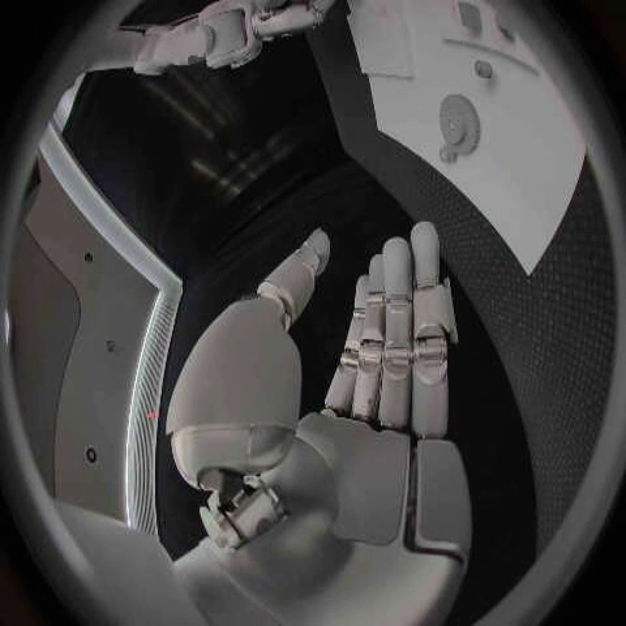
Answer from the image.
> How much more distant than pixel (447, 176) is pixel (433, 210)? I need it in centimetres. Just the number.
7.8
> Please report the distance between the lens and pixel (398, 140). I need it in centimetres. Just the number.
26.7
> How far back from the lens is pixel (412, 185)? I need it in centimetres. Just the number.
30.1
